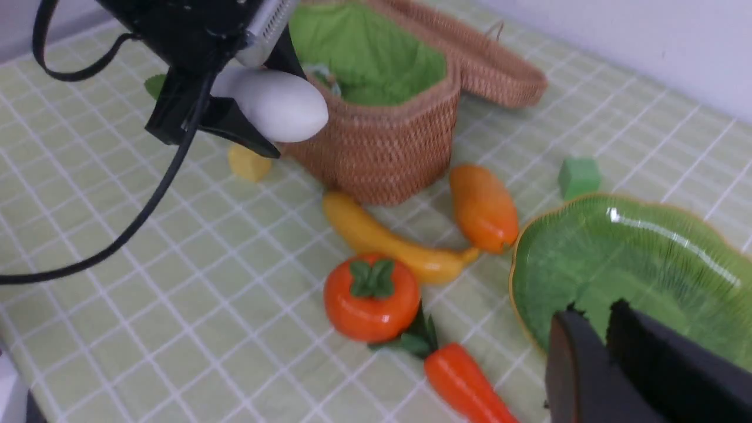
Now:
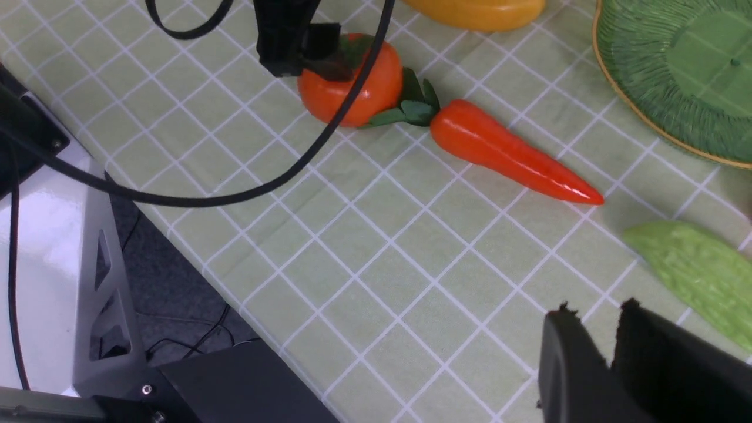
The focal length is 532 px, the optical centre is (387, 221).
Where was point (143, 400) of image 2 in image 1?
out of view
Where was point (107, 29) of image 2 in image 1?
[68, 246]
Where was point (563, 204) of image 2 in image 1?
out of view
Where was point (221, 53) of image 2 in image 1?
[174, 276]
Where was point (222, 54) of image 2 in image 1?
[175, 277]
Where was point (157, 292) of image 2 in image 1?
out of view
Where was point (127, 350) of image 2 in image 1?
out of view
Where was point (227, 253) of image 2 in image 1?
out of view
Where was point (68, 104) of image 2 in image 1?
[11, 316]
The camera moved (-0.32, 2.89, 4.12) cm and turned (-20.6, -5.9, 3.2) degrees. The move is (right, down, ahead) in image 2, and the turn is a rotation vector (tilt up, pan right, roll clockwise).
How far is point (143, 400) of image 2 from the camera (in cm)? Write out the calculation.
Match in image 1: out of view, so can't triangulate
Estimated depth ≈ 41.8 cm
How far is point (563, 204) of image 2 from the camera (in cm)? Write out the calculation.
Match in image 1: out of view, so can't triangulate
Estimated depth ≈ 42.2 cm
